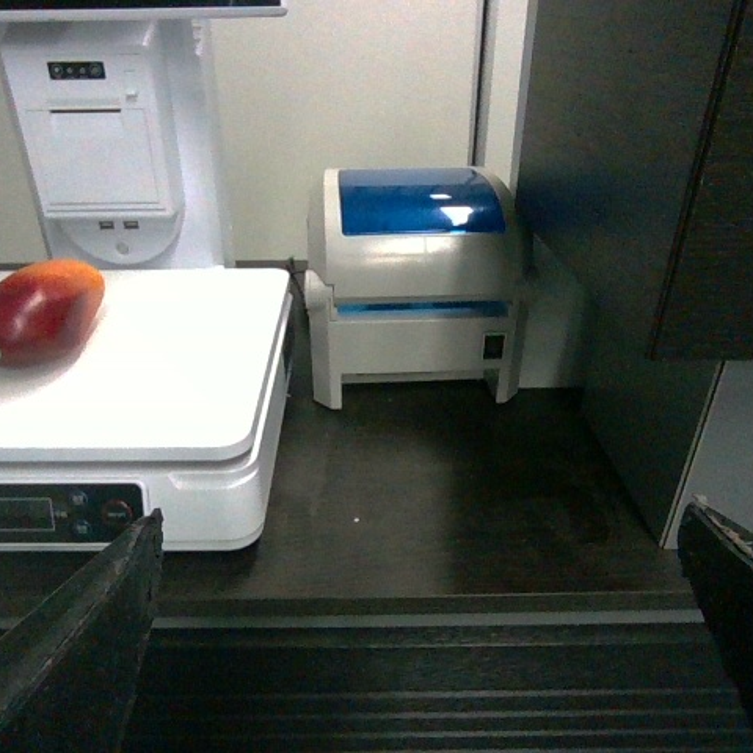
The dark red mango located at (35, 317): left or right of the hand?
left
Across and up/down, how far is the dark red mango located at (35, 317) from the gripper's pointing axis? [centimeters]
21 cm to the left, then 9 cm down
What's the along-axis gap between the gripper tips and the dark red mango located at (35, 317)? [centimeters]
around 28 cm
